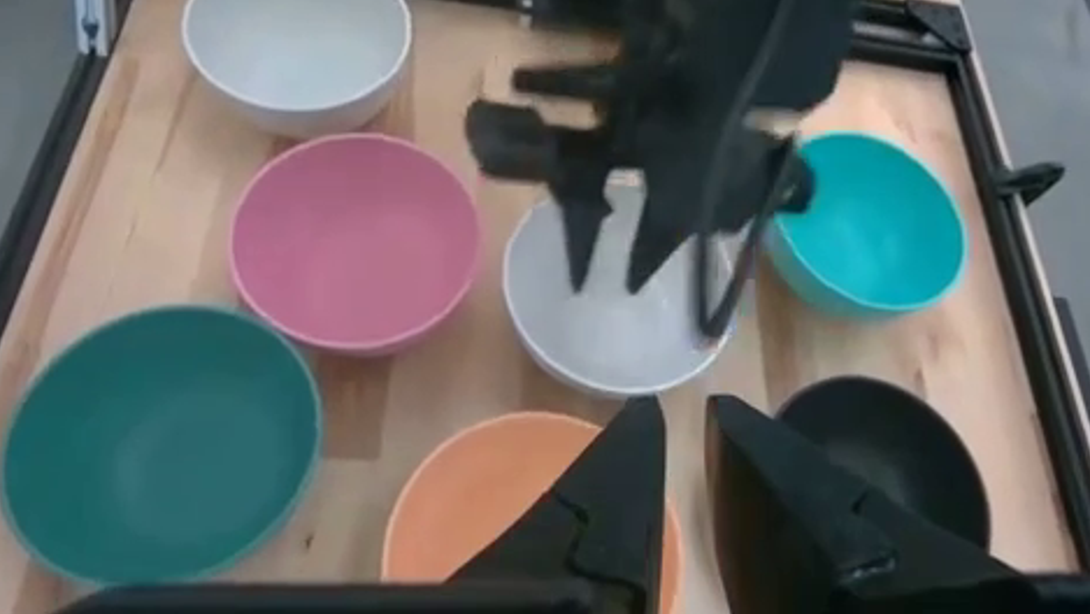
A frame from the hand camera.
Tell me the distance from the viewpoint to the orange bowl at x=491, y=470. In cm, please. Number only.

42.9

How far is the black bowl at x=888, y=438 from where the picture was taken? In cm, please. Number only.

50.3

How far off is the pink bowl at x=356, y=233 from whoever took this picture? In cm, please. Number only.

53.0

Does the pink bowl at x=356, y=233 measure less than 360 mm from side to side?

Yes

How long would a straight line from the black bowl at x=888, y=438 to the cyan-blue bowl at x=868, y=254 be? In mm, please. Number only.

160

